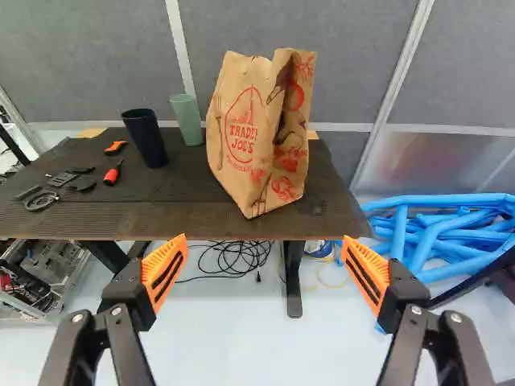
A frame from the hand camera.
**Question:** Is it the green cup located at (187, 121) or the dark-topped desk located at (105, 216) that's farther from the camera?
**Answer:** The green cup is farther.

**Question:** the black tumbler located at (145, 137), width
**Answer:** 0.078 m

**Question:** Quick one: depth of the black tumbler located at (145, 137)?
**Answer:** Roughly 0.564 m.

